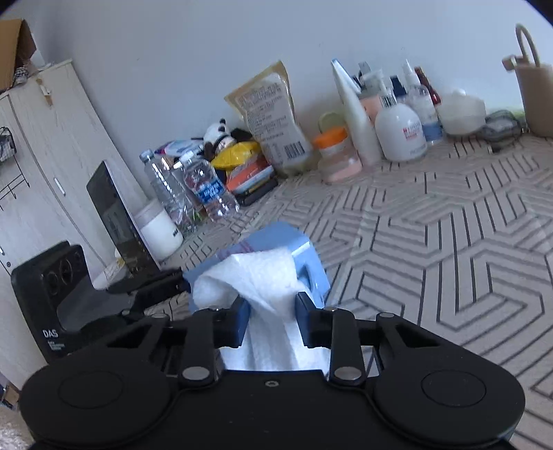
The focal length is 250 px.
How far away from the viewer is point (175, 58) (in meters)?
0.59

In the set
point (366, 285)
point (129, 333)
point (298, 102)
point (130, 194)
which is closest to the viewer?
point (129, 333)

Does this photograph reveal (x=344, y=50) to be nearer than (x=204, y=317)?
No

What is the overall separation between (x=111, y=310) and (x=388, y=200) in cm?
31.3

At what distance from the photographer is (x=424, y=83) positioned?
345 millimetres

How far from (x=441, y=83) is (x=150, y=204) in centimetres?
64.3

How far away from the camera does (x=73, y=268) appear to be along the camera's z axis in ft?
0.57

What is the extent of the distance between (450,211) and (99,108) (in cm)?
132.9

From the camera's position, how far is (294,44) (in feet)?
1.46

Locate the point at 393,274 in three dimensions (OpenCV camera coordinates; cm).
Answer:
(10.3, 2.8, 19.9)

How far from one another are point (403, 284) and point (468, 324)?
0.219 ft

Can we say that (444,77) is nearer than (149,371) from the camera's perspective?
No

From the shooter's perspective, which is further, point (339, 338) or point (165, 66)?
point (165, 66)

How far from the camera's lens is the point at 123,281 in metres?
0.23

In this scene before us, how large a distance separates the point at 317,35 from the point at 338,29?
4.8 centimetres

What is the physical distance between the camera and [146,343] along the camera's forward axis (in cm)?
6.8

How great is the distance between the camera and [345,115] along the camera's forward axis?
0.37 meters

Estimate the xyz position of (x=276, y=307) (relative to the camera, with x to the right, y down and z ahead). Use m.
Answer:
(0.002, 0.030, 0.114)

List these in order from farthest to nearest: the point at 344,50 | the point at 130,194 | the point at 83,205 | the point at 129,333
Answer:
the point at 130,194, the point at 83,205, the point at 344,50, the point at 129,333

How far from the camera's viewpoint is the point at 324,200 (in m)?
0.37

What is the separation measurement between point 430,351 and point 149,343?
0.273 ft

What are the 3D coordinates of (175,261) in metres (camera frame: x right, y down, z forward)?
(-0.190, 0.039, 0.487)

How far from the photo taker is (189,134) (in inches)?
29.81
